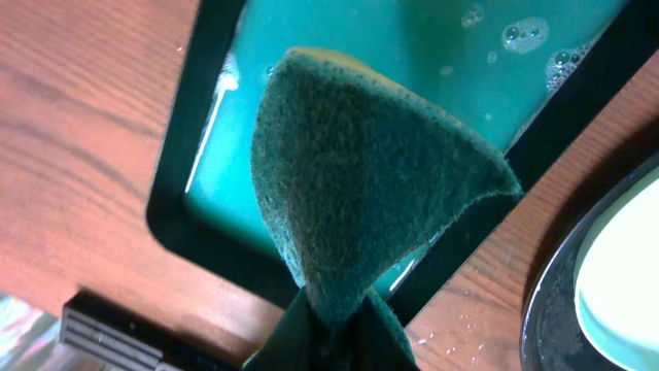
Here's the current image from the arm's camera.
The z-distance from the camera to pixel (210, 144) is 23.3 centimetres.
The estimated depth of pixel (388, 27) from the camera is 18.6 centimetres.
Going straight from pixel (626, 270) to pixel (388, 27) covers 21.4 centimetres.
In the real scene, pixel (60, 195) and pixel (210, 144) are separated by 15.6 centimetres, point to point.
The nearer to the camera, of pixel (526, 176) and pixel (206, 156), is pixel (526, 176).
The distance separating pixel (149, 194) and pixel (526, 176) is roughly 22.5 centimetres.
Pixel (60, 195) has a depth from the camera of 27.9 centimetres.
Looking through the camera, pixel (626, 270) is about 21.2 centimetres away.
